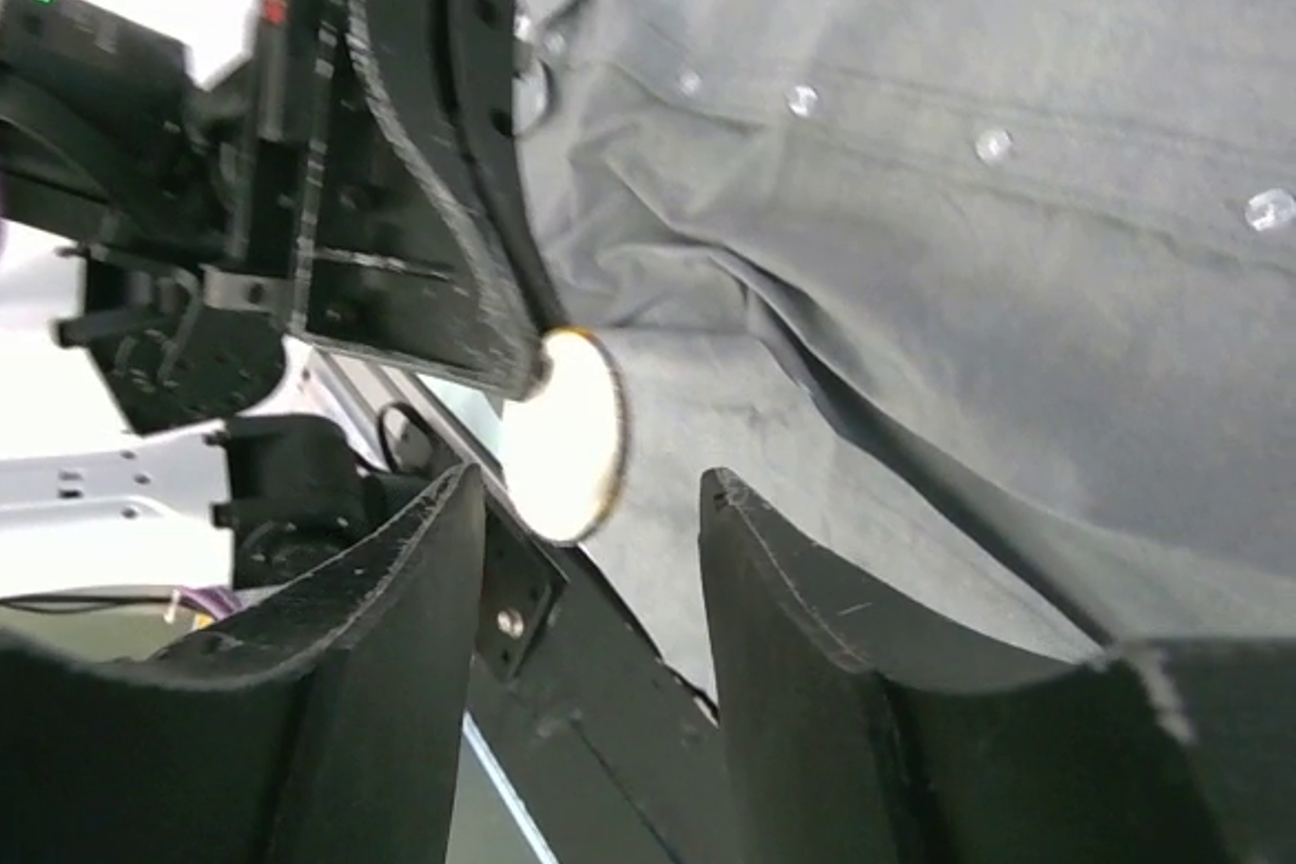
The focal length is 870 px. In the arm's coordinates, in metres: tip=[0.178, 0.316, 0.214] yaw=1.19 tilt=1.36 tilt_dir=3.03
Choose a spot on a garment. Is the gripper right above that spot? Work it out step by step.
Garment: at (913, 131)
Spot straight below the gripper: (1061, 573)
Gap right in the image ≈ -0.027 m
Gap up in the image ≈ 0.175 m
Image right, in the arm's axes = (cos(yaw), sin(yaw)) = (cos(1.19), sin(1.19)) = (0.372, 0.928)
Image up, in the arm's axes = (-sin(yaw), cos(yaw)) = (-0.928, 0.372)
Move = gap right × image right + gap up × image up = -0.027 × (0.372, 0.928) + 0.175 × (-0.928, 0.372) = (-0.172, 0.040) m
Target = tip + move = (0.178, 0.316) + (-0.172, 0.040) = (0.006, 0.356) m
Length of the move = √((-0.172)² + 0.040²) = 0.177 m
Lined up (within 0.02 m)? 0.177 ≥ 0.02, so no
